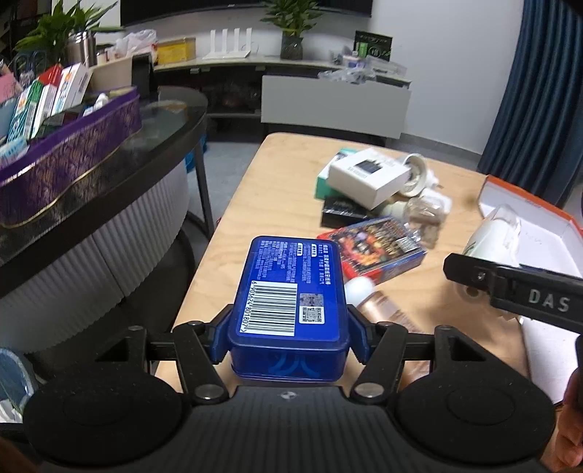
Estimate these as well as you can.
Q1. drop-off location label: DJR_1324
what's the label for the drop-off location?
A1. The drop-off label is DJR_1324.

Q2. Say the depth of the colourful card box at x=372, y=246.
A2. 9.1 inches

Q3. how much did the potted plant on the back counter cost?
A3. I can't tell its price from a photo.

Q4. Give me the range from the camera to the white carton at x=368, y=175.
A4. 9.9 inches

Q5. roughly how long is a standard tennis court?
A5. About 23.8 metres

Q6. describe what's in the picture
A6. A black gripper holds a shiny blue pack with a barcode over a wooden table scattered with boxes and other small items, with a dark curved table on the left and a counter with plants behind.

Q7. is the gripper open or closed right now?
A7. It's closed on a shiny blue pack.

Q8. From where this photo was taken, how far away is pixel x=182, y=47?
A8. 39.5 inches

